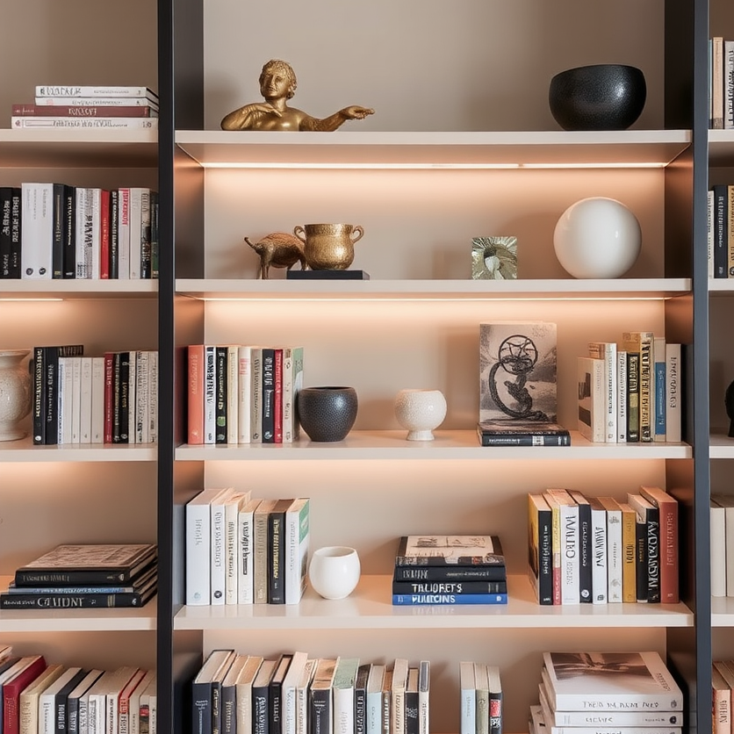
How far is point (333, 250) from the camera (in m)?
1.938
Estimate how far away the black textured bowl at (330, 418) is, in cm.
191.2
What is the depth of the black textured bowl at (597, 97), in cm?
190.9
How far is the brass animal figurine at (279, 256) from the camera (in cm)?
202.5
